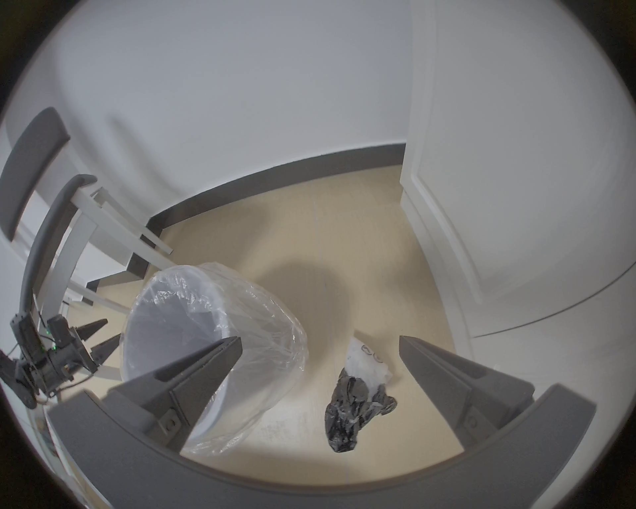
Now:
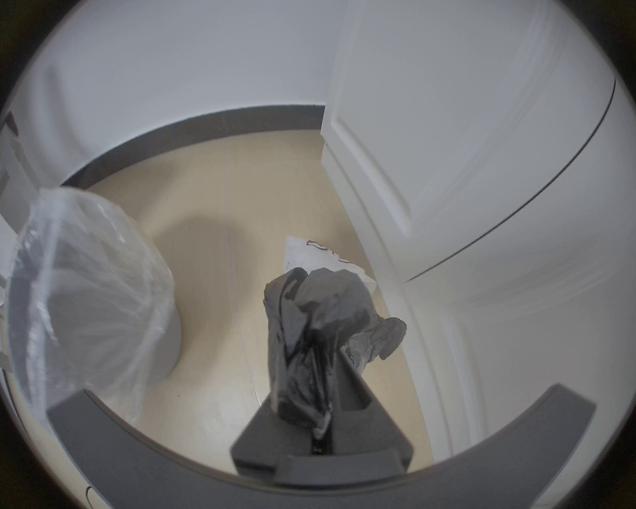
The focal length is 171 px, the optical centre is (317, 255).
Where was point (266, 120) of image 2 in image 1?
[345, 163]
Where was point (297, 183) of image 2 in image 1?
[381, 230]
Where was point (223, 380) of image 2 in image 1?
[314, 397]
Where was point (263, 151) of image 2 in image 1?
[346, 196]
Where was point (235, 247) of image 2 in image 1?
[331, 292]
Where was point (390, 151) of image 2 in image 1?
[470, 228]
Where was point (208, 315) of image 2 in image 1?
[308, 346]
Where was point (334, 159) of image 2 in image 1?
[414, 208]
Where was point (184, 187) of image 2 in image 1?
[280, 232]
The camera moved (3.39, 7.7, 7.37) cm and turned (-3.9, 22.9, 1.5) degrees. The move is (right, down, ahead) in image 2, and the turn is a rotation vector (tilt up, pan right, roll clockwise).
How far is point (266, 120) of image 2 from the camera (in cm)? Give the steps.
Same point in image 1: (345, 163)
Lens distortion: too large to triangulate
Depth by eye ≈ 46.2 cm
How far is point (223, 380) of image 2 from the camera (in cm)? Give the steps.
Same point in image 1: (314, 397)
Lens distortion: too large to triangulate
Depth by eye ≈ 21.1 cm
